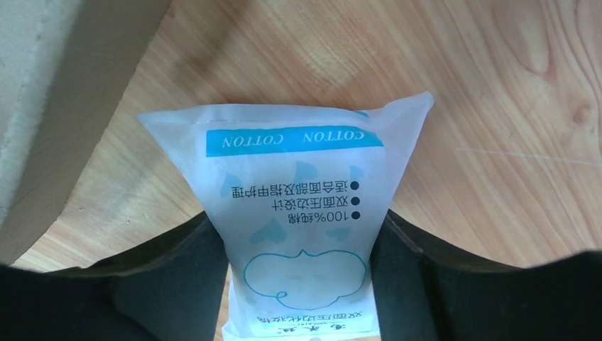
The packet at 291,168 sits 0.05m from the gripper's fingertips.
